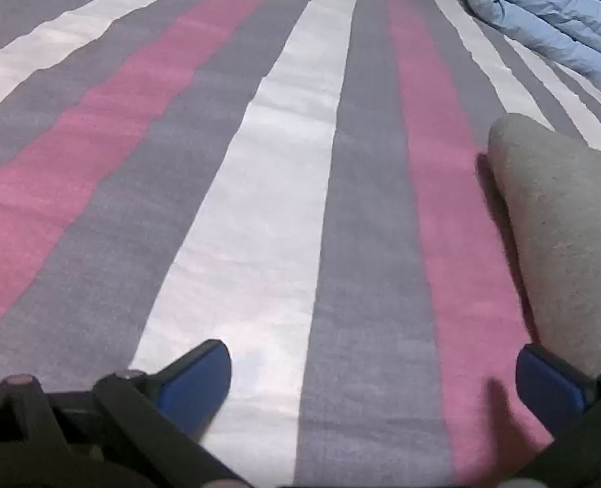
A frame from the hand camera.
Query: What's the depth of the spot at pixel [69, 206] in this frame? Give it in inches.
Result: 7.2
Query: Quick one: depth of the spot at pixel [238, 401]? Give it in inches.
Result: 5.3
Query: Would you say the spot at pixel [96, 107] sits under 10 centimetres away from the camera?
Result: No
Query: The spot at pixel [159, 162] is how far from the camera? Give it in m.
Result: 0.221
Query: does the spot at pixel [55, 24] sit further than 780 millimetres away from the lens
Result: No
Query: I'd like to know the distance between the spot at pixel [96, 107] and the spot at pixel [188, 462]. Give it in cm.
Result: 22.8
